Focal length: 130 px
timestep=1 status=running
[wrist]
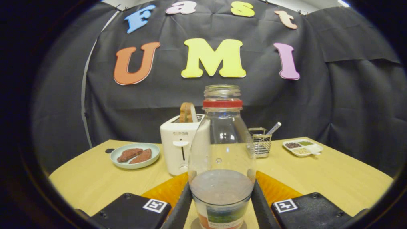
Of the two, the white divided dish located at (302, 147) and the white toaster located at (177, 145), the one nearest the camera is the white toaster.
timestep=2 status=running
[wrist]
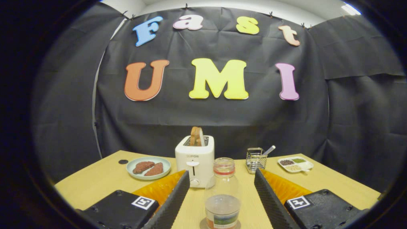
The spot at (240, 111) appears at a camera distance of 71.2 centimetres.
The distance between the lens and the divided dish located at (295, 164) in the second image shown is 46.0 centimetres.
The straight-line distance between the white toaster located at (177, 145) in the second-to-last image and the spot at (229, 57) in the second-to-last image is 59.5 centimetres.
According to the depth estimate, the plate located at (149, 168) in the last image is 48.0 centimetres from the camera.
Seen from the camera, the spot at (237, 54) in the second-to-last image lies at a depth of 64.1 centimetres.
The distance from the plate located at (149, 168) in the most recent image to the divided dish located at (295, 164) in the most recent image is 66.5 centimetres.
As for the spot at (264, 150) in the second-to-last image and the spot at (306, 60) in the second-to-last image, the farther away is the spot at (306, 60) in the second-to-last image.
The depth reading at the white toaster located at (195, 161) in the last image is 35.9 centimetres.
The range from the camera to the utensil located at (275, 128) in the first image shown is 37.5 centimetres.
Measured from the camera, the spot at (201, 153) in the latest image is 36.0 centimetres away.
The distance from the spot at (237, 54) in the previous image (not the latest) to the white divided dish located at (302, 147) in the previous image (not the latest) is 63.1 centimetres.
